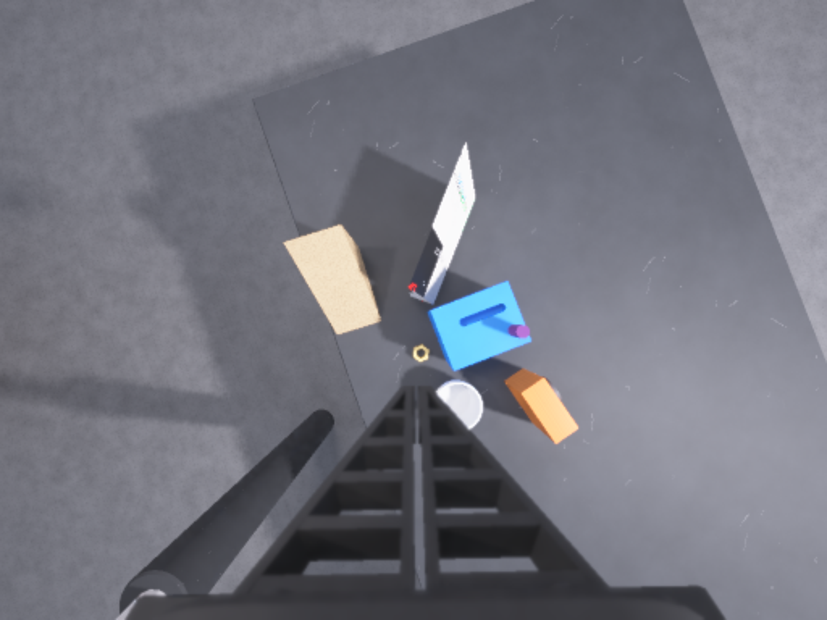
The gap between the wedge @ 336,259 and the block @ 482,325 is 6.3 centimeters.
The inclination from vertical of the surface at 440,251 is 17 degrees.
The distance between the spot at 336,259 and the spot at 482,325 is 17.7 centimeters.
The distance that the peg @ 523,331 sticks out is 2.8 centimeters.
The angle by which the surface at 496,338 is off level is 0 degrees.
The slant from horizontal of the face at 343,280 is 43 degrees.
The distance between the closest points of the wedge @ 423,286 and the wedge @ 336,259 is 4.7 centimeters.
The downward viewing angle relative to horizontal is 88 degrees.
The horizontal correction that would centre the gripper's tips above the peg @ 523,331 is 10.8 centimeters.
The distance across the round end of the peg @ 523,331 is 1.4 centimeters.
